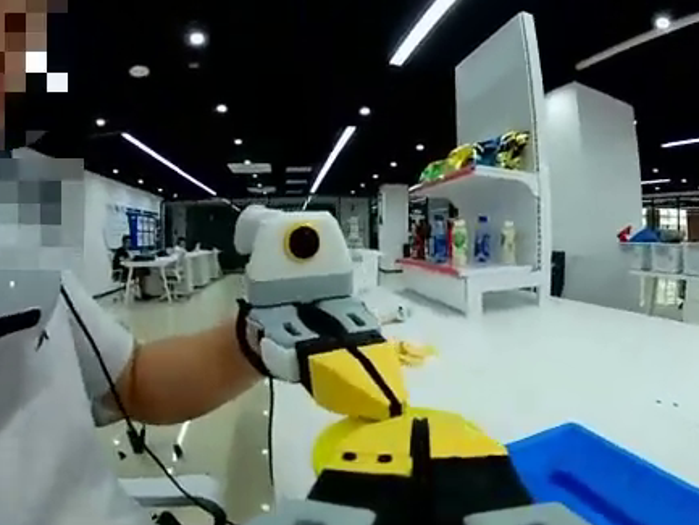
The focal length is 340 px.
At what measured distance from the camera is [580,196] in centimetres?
233.1

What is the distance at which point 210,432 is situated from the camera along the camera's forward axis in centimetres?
176.7

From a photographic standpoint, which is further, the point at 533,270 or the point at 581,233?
the point at 581,233

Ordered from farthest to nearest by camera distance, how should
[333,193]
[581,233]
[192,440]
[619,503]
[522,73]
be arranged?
[333,193] > [581,233] > [192,440] > [522,73] > [619,503]

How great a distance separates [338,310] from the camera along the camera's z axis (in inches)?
9.07

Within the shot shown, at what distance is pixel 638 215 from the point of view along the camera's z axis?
242.5cm

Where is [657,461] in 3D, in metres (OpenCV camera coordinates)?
(0.356, 0.258, 0.233)

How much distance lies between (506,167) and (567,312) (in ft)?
1.994

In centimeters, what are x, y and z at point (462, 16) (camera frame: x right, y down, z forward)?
(81.6, -206.2, 219.0)

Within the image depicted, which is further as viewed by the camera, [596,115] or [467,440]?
[596,115]

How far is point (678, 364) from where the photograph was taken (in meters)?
0.445

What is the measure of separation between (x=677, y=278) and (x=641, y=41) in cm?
197.3

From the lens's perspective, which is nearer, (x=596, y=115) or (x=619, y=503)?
(x=619, y=503)

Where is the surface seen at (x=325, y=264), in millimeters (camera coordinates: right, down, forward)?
(-17, 1, 240)

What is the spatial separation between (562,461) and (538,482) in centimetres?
3.7

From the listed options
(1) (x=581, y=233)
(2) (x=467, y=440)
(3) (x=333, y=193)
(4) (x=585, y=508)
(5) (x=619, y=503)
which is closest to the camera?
(2) (x=467, y=440)

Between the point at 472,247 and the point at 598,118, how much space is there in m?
2.306

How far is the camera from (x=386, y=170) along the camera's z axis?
5.927 meters

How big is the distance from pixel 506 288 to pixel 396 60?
89.01 inches

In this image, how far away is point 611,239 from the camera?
7.651ft

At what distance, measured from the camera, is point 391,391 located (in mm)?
139

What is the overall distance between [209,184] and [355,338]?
740.5 centimetres

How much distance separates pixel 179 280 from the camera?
5.756m
